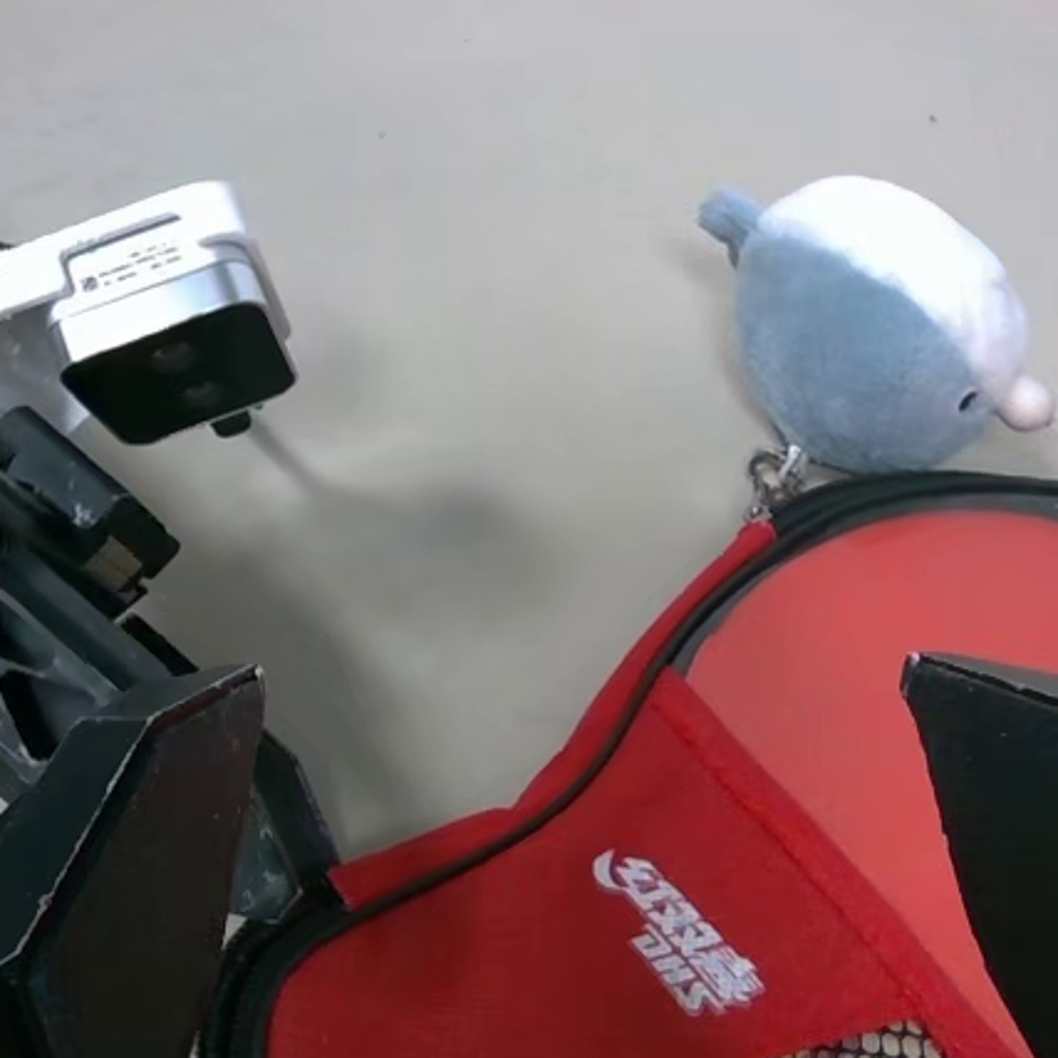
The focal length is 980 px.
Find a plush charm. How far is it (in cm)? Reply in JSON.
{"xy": [878, 320], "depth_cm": 21.3}
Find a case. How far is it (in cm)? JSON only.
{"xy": [781, 918], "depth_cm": 18.4}
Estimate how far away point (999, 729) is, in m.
0.084
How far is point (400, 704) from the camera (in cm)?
21.6
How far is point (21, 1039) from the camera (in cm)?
5.9
